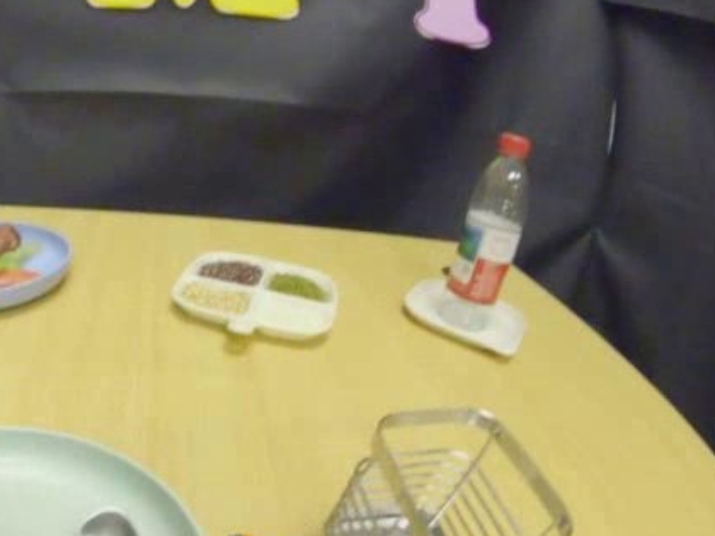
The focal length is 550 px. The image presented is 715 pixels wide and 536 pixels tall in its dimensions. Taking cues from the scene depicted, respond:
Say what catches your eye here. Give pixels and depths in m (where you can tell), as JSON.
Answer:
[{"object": "divided white tray", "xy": [257, 295], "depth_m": 0.524}, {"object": "pale green plate", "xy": [0, 482], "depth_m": 0.221}, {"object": "plastic bottle", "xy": [486, 237], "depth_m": 0.552}, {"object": "wire cutlery holder", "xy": [446, 511]}]

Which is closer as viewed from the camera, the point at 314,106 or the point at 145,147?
the point at 145,147

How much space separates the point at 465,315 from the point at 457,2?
2.335 feet

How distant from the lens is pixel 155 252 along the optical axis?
607 mm

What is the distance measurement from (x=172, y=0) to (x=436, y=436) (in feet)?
2.607

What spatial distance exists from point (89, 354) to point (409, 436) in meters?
0.254

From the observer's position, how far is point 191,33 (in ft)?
2.581

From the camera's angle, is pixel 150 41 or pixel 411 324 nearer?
pixel 411 324

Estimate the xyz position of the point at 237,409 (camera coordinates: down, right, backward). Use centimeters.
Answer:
(11.3, -8.0, -36.6)

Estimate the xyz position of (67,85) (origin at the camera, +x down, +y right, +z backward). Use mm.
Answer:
(-345, -425, -739)

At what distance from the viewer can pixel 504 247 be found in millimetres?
551

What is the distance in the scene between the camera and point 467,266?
0.571 m

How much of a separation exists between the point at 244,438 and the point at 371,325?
232mm

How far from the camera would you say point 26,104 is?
722mm

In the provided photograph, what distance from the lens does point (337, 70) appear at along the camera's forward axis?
90.1 centimetres

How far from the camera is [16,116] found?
0.720m

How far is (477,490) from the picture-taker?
1.109 feet

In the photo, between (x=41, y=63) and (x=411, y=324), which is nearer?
(x=411, y=324)
